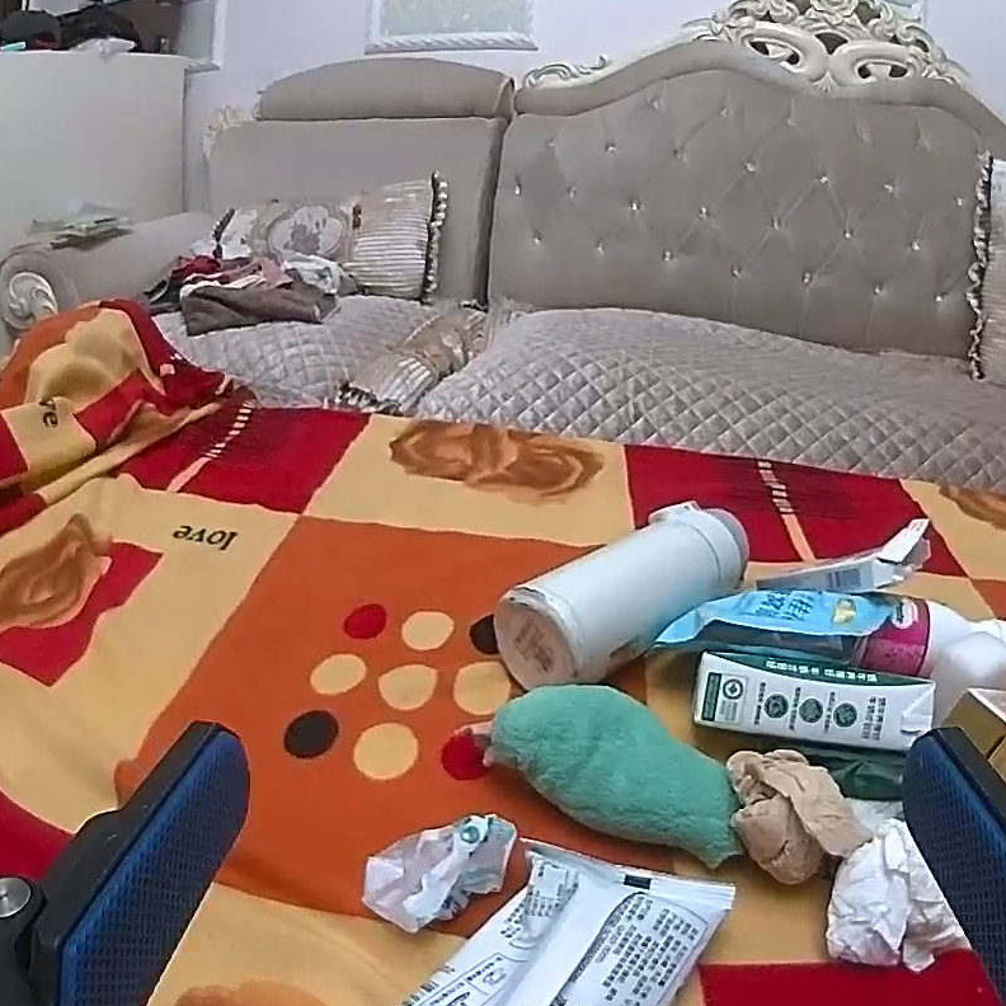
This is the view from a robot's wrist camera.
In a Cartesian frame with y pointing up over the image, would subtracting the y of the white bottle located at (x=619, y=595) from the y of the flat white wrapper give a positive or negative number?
negative
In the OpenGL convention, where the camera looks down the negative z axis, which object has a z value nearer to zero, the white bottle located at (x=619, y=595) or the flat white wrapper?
the flat white wrapper
